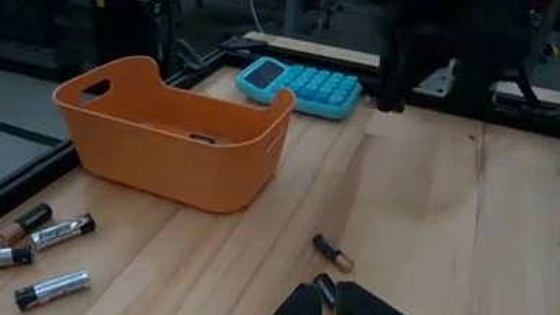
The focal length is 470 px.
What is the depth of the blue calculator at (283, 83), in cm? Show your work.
Real size ≈ 15.7 cm
Edge pixels: (240, 73), (355, 101)
Size in the image = √((355 - 240)² + (101 - 73)²) = 118 px
Depth = focal length · real size / size in the image = 470 · 15.7 / 118 = 62.5 cm
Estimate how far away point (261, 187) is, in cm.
46.1
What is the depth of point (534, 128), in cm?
60.2
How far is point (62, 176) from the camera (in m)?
0.454
